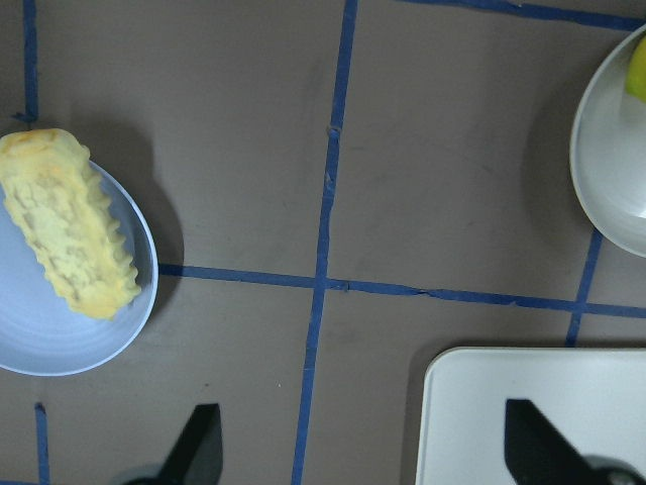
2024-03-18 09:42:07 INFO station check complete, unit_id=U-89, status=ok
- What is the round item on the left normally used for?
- Holding or serving food
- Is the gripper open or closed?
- The gripper is open.
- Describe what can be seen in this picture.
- A gray surface marked with blue lines holds a light blue plate with a yellow, bread-like item on it, a white round dish with something yellow in it, and a white rectangular item with rounded corners, with two dark gripper fingers at the bottom edge.
- Range to the spot at 476,54 (m)? A rough figure will do. Use a full sentence.
- The spot at 476,54 has a depth from the camera of 0.37 m.
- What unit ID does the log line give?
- U-89
